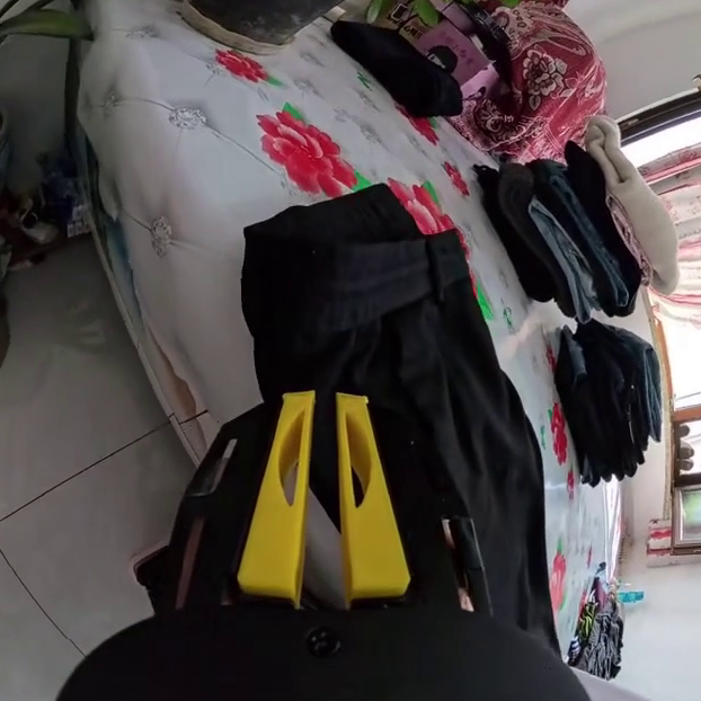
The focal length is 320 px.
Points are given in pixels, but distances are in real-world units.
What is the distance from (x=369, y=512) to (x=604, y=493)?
5.429 ft

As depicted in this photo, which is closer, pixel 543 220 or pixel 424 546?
pixel 424 546

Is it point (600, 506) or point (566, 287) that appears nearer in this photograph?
point (566, 287)

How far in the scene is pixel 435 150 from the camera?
58.9 centimetres

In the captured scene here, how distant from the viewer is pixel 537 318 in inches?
28.23

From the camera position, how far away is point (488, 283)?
538mm

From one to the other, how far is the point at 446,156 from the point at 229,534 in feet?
2.53

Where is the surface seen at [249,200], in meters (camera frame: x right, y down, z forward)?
(-0.083, -0.130, 0.249)

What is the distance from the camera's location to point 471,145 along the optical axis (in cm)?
82.9

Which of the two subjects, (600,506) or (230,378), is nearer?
(230,378)

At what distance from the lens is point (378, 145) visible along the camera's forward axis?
1.422 feet

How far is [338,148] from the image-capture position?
1.204 feet

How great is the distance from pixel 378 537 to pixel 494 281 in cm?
58.6

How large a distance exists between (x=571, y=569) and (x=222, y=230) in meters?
1.07

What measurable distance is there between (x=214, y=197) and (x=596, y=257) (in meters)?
0.72

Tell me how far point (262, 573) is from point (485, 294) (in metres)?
0.54

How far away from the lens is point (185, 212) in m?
0.22

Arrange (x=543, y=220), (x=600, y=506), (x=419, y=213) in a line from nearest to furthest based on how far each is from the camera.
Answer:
(x=419, y=213), (x=543, y=220), (x=600, y=506)

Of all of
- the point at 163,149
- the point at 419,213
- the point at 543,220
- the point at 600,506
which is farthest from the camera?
the point at 600,506

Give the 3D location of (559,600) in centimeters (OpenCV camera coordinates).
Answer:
(54.3, 59.3, 52.7)

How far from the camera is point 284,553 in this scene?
6.0cm

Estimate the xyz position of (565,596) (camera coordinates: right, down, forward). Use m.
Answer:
(0.599, 0.628, 0.566)

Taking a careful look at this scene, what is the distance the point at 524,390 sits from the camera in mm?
541
